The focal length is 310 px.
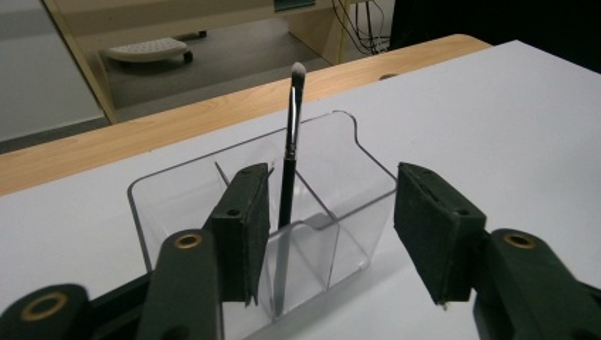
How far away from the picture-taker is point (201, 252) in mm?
64

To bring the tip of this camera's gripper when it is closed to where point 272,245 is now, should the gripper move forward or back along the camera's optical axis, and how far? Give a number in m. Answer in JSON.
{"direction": "forward", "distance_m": 0.020}

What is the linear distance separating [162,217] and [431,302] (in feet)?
0.594

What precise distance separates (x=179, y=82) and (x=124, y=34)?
17.68 inches

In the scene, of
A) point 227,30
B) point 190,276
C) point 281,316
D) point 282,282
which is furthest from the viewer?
point 227,30

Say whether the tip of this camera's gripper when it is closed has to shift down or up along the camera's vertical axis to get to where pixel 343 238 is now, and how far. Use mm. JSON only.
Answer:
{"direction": "down", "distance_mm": 30}

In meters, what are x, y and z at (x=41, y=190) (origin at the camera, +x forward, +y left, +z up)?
(0.272, 0.232, -0.019)

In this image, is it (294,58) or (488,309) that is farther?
(294,58)

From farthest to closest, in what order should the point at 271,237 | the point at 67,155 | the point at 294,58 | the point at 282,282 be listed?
the point at 294,58
the point at 67,155
the point at 282,282
the point at 271,237

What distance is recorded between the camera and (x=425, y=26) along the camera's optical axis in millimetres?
1378

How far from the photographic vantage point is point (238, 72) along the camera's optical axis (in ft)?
5.494

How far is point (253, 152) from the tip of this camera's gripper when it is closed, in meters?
0.075

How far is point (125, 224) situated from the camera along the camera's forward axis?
249 millimetres

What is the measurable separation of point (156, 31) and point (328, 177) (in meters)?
1.259

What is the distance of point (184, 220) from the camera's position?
0.544 feet

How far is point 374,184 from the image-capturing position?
0.185m

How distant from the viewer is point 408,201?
0.307 ft

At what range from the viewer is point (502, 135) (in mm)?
339

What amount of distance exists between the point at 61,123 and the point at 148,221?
4.569 ft

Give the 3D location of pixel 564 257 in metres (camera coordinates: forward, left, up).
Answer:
(0.235, -0.203, -0.067)

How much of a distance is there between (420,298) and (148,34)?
1.332 m

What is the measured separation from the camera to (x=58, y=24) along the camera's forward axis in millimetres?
1016

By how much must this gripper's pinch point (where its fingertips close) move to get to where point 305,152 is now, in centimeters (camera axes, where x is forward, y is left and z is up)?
(8.4, 0.7, 1.9)

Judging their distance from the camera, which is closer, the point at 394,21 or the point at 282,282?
the point at 282,282

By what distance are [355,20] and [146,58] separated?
3.745 ft

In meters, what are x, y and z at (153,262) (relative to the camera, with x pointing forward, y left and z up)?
(0.119, 0.057, -0.036)

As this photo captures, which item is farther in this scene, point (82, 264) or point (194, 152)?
point (194, 152)
